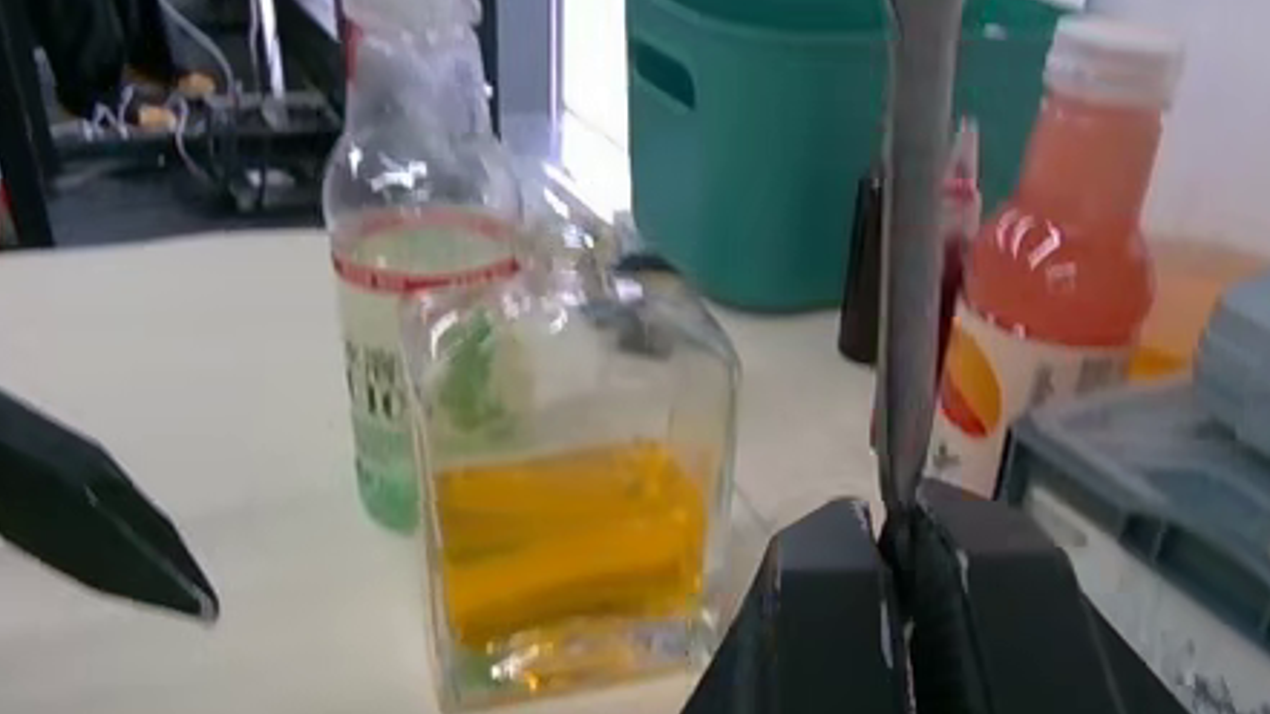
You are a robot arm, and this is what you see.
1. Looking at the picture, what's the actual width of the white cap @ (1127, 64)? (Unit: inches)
1.0
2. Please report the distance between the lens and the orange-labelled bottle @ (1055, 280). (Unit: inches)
14.1
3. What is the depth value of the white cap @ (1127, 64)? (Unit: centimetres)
33.4
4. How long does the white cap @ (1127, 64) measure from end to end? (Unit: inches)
1.5
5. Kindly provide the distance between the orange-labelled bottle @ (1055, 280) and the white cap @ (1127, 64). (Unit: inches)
2.6
